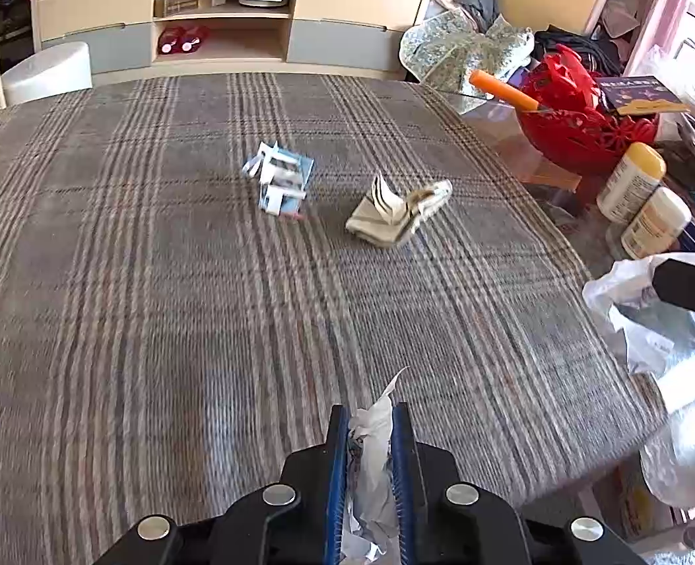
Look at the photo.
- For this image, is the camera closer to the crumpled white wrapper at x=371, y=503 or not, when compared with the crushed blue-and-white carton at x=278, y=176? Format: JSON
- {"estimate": true}
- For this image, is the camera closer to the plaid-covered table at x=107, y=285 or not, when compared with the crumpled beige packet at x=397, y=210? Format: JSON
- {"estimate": true}
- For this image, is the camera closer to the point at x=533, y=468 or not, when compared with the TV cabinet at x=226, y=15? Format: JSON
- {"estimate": true}
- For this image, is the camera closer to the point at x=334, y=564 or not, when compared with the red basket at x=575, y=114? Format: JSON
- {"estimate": true}
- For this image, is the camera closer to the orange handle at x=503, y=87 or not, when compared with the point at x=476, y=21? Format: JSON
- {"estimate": true}
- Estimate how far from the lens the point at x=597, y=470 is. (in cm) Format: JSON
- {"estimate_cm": 20.5}
